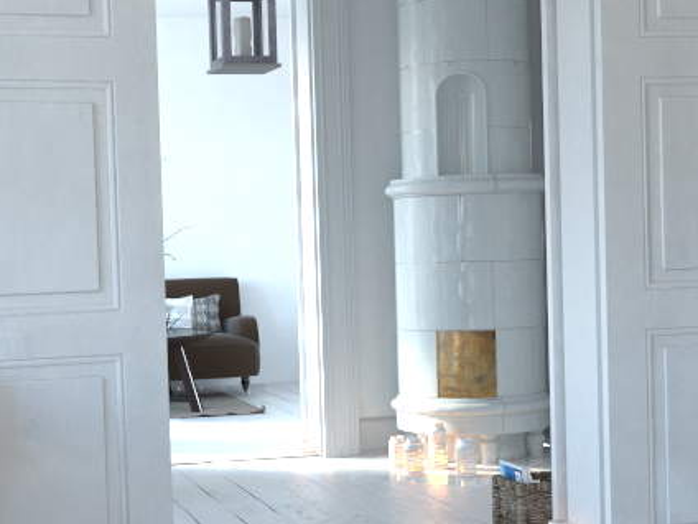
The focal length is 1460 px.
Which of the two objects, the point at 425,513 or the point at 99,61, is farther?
the point at 425,513

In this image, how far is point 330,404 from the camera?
7188 mm

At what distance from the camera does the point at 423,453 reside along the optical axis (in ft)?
21.5

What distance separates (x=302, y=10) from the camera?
7.29 meters

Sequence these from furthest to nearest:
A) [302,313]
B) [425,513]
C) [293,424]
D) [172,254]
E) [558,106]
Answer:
[172,254] → [293,424] → [302,313] → [425,513] → [558,106]

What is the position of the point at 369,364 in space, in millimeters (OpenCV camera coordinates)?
(100, 514, 7305)

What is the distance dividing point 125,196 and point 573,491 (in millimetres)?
1677

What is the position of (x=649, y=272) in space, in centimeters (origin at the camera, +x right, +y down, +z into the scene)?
(86, 3, 428)

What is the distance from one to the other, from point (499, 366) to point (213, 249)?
15.3 ft

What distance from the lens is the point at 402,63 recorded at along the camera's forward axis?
7.07 metres

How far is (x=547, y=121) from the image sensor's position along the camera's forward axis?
4.58 meters

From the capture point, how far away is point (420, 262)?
689cm

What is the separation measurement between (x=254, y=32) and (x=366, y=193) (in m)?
2.00

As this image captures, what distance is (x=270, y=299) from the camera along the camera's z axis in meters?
11.2

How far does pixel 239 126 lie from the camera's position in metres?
11.2

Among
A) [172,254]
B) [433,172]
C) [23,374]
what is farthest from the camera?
[172,254]

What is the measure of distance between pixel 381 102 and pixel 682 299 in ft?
10.6

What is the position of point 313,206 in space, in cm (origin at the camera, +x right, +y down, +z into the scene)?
(-18, -27, 720)

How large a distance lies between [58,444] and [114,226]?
589 millimetres

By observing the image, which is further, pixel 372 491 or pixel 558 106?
pixel 372 491

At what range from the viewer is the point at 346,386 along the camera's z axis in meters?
7.21

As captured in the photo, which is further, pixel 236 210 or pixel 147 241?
pixel 236 210

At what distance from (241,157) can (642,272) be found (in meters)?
7.15
